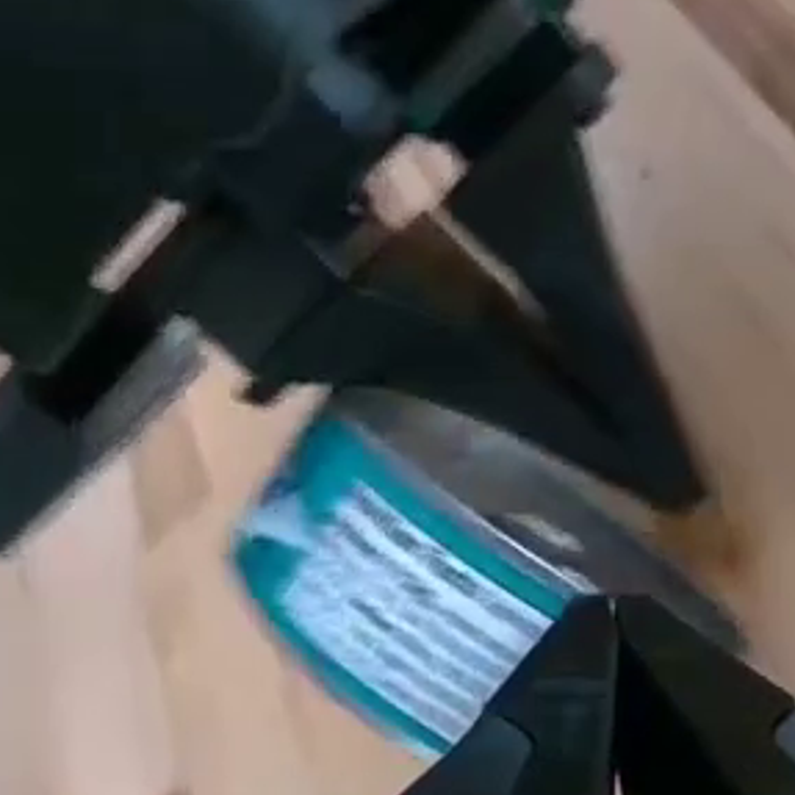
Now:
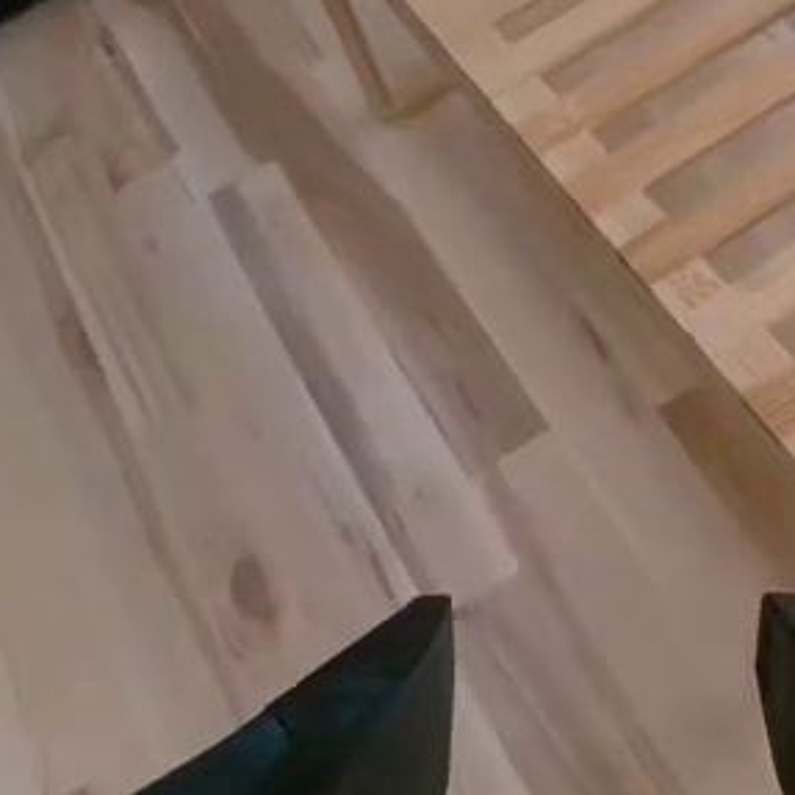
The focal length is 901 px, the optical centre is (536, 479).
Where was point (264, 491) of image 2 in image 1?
[690, 304]
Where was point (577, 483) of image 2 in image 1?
out of view
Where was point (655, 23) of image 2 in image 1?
out of view
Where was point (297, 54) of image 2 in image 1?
out of view
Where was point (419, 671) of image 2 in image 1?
on the gripper
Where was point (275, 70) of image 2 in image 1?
out of view
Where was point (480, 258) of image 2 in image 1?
out of view
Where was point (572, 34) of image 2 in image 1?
out of view
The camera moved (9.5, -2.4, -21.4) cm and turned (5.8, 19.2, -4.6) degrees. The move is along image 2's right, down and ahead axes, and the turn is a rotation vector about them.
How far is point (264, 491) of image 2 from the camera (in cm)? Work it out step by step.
In image 1: (690, 304)
Lens distortion: small
With the camera's turn undone = (690, 304) rotated by (-5.8, -19.2, 4.6) degrees = (395, 399)
Shift in x = 395 − 264 = 131 px
Pixels from centre = 395 − 536 = -141 px
Depth = (focal length × move right − pixels from centre × move ahead) / shift = (901 × 9.5 − (-141) × (-21.4)) / 131 = (8559.5 − 3017.4) / 131 = 5542.1 / 131 = 42.3 cm
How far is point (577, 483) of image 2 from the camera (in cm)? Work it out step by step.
In image 1: out of view, so can't triangulate
Depth by eye ≈ 39.8 cm
